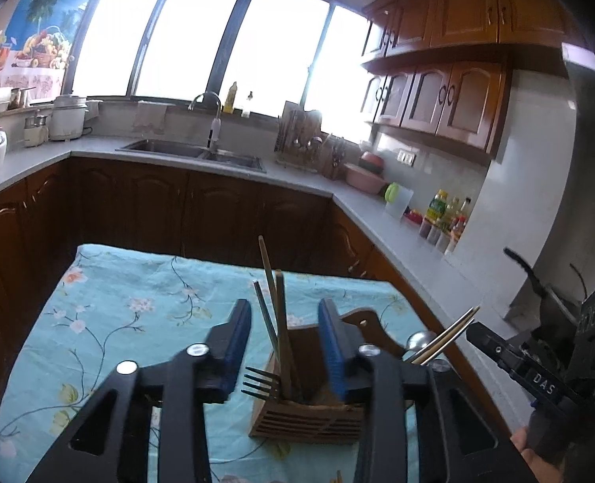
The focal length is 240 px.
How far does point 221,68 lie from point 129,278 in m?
1.657

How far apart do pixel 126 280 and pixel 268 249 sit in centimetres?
96.0

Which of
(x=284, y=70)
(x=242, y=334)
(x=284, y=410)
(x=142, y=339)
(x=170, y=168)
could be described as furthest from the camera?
(x=284, y=70)

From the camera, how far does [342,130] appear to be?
177.4cm

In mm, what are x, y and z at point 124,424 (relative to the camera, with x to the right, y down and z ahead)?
(-46, 50, 39)

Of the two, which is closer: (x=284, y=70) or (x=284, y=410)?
(x=284, y=410)

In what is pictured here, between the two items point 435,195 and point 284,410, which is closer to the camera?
point 284,410

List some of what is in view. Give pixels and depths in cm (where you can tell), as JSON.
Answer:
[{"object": "spoon", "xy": [420, 341], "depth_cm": 22.7}, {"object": "wooden utensil holder", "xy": [307, 416], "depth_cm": 18.2}, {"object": "sink", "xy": [191, 151]}, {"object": "fork", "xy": [260, 382]}]

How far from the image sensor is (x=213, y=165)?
104.5cm

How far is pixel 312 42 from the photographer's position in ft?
4.595

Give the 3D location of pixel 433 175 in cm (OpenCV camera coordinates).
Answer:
(80.1, -38.6, 123.7)

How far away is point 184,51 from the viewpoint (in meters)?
1.230

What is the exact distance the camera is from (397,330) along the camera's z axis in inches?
18.93

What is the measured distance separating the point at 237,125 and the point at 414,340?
159.8cm

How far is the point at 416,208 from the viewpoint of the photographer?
4.405 ft

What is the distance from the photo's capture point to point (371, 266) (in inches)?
32.97

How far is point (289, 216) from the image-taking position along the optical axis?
4.064 ft

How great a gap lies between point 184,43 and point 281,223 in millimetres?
1543
